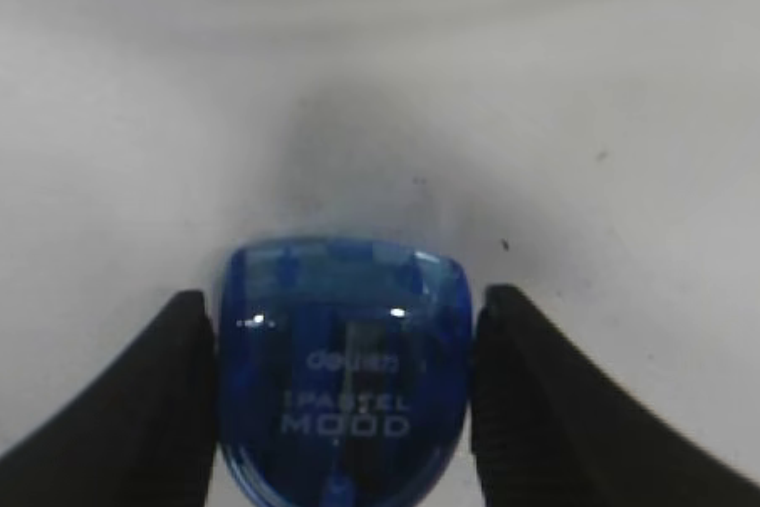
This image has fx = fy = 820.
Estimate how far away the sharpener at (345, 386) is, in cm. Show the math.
Real size ≈ 3.4 cm
Endpoints: (218, 386), (468, 386)
Size in pixels = 468 - 218 = 250 px
Distance = focal length * real size / size in pixels = 820 * 3.4 / 250 = 11.2 cm
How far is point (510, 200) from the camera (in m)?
0.127
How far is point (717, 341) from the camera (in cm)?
13.2
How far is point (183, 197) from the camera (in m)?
0.123
